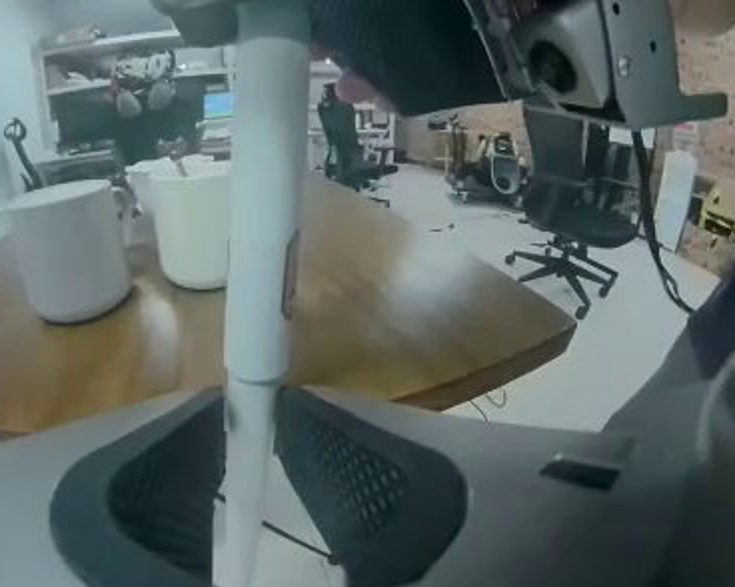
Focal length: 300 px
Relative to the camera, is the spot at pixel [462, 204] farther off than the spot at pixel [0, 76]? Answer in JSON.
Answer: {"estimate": true}
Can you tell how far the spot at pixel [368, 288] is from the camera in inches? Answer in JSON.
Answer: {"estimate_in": 9.7}
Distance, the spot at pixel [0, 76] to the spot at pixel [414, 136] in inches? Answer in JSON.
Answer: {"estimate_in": 212.6}
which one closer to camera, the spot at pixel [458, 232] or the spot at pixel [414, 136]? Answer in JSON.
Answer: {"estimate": "spot at pixel [458, 232]"}
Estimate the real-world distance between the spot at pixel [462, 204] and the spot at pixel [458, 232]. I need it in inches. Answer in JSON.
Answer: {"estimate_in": 34.0}
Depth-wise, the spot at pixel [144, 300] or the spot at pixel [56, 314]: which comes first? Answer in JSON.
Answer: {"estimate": "spot at pixel [56, 314]"}
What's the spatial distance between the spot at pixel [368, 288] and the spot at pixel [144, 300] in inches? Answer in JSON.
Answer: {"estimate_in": 7.0}
